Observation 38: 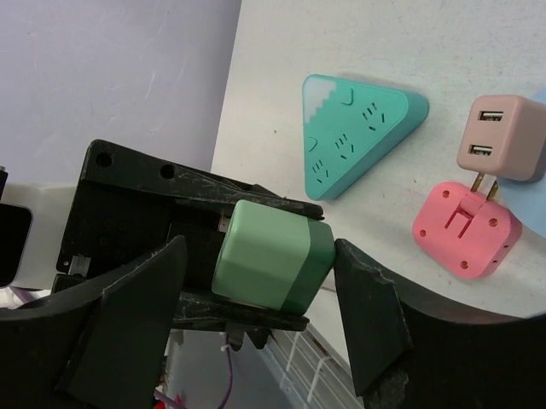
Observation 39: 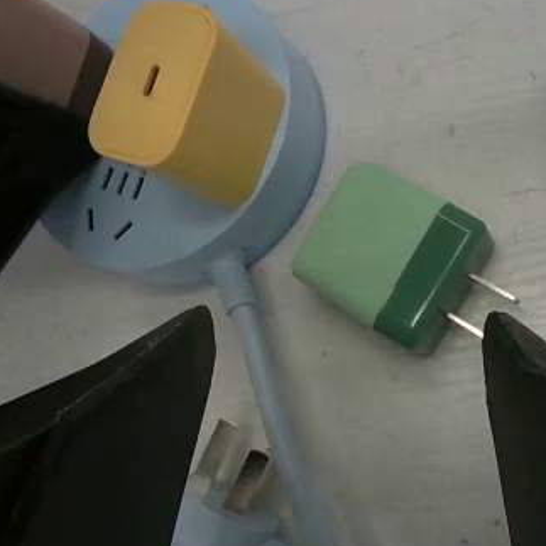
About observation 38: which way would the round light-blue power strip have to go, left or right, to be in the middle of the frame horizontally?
Left.
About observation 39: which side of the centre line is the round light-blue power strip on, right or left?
Left.
